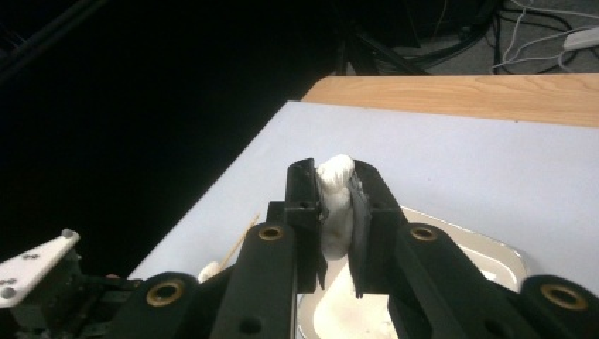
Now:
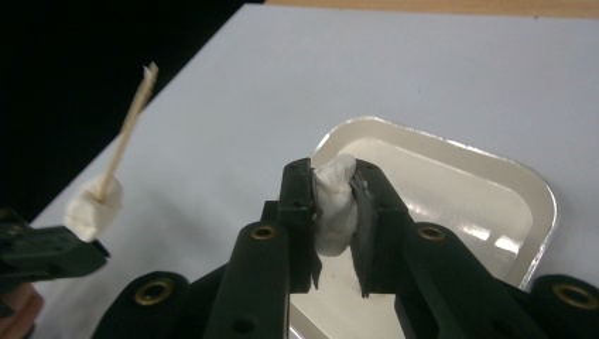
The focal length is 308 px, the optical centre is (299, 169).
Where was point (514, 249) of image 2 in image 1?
hidden
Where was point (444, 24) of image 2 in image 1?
[446, 125]
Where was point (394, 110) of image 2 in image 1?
[410, 196]
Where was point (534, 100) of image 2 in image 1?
[516, 191]
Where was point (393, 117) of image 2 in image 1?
[409, 202]
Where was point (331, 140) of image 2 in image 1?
hidden
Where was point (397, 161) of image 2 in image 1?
hidden
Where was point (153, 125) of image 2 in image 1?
[217, 202]
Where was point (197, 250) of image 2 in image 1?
hidden
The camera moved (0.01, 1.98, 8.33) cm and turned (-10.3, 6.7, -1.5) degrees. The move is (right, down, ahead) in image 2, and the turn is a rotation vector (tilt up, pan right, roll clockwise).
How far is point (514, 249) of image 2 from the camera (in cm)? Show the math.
Same point in image 1: hidden, so can't triangulate
Estimated depth ≈ 16.5 cm
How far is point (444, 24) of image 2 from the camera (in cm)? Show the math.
Same point in image 1: (446, 125)
Lens distortion: small
Corrected for the turn = (446, 125) rotated by (10.3, -6.7, 1.5) degrees = (411, 73)
Parallax in y = 73 - 24 = 49 px
Pixels from centre = 73 - 169 = -96 px
Depth = (focal length * move down - pixels from centre * move ahead) / parallax = (308 * 1.98 - (-96) * 8.33) / 49 = (609.84 - (-799.68)) / 49 = 1409.52 / 49 = 28.8 cm
